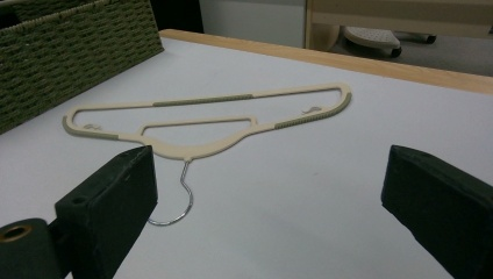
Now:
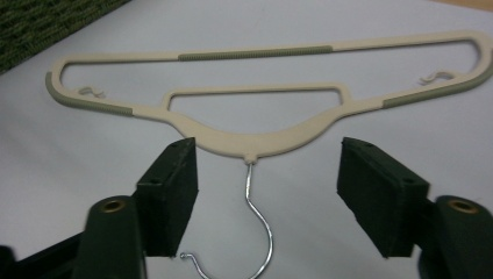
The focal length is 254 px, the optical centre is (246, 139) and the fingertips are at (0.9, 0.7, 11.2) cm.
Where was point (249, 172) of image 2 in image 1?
[185, 167]
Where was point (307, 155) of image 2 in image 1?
[223, 156]
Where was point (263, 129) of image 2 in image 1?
[199, 143]
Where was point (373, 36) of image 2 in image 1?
[281, 87]
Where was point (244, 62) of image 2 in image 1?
[196, 106]
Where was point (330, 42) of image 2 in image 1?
[253, 92]
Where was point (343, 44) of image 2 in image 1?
[260, 93]
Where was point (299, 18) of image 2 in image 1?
[237, 78]
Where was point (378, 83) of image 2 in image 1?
[276, 114]
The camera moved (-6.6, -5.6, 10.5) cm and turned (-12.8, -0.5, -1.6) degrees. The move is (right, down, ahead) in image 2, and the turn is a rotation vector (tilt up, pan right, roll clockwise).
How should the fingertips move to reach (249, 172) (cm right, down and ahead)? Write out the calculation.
Match in image 1: (185, 167)
Lens distortion: small
Corrected for the turn = (185, 167) rotated by (12.8, 0.5, 1.6) degrees = (187, 108)
Shift in y = 108 - 172 = -64 px
Pixels from centre = 108 - 139 = -31 px
Depth = (focal length * move down - pixels from centre * move ahead) / shift = (254 * (-5.6) - (-31) * 10.5) / (-64) = (-1422.4 - (-325.5)) / (-64) = -1096.9 / (-64) = 17.1 cm
Right of the camera = (x - centre x) * depth / focal length = (249 - 246) * 17.1 / 254 = 0.2 cm
Down from the camera = (y - centre y) * depth / focal length = (172 - 139) * 17.1 / 254 = 2.2 cm
From the fingertips = (right, down, depth) - fingertips = (0.2, 2.2, 17.1) - (0.9, 0.7, 11.2) = (-0.7, 1.5, 5.9) cm
Is that point where the fingertips would close? no
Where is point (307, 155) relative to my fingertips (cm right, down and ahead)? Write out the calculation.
Match in image 1: (223, 156)
Lens distortion: small
Corrected for the turn = (223, 156) rotated by (12.8, 0.5, 1.6) degrees = (225, 98)
Shift in x = 225 - 307 = -82 px
Pixels from centre = 225 - 246 = -21 px
Depth = (focal length * move right - pixels from centre * move ahead) / shift = (254 * (-6.6) - (-21) * 10.5) / (-82) = (-1676.4 - (-220.5)) / (-82) = -1455.9 / (-82) = 17.8 cm
Right of the camera = (x - centre x) * depth / focal length = (307 - 246) * 17.8 / 254 = 4.3 cm
Down from the camera = (y - centre y) * depth / focal length = (155 - 139) * 17.8 / 254 = 1.1 cm
From the fingertips = (right, down, depth) - fingertips = (4.3, 1.1, 17.8) - (0.9, 0.7, 11.2) = (3.4, 0.4, 6.6) cm
Is that point where the fingertips would close? no
